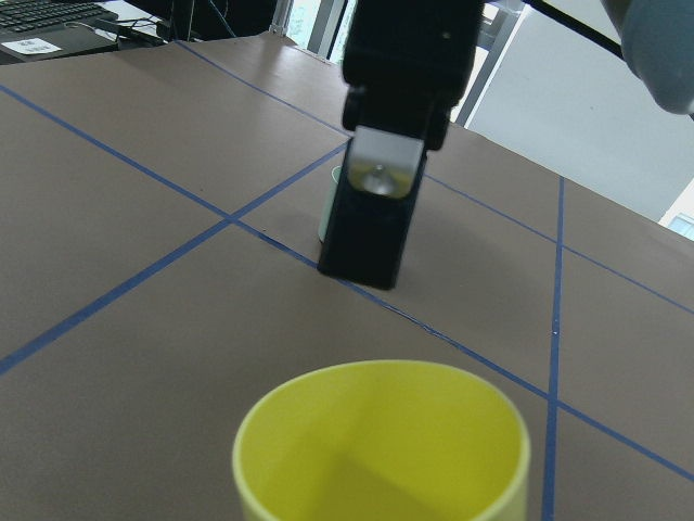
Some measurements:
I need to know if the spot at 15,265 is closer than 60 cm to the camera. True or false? True.
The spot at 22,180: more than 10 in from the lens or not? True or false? True.
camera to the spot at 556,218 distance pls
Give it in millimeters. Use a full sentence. From where the picture was taken, the spot at 556,218 is about 947 mm away.
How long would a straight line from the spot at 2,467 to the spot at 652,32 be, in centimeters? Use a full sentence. The vector from the spot at 2,467 to the spot at 652,32 has a length of 41.2 cm.
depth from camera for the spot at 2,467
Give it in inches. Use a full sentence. The estimated depth of the spot at 2,467 from the camera is 11.5 in.
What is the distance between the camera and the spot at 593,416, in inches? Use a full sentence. Relative to the camera, the spot at 593,416 sits at a depth of 20.7 in.
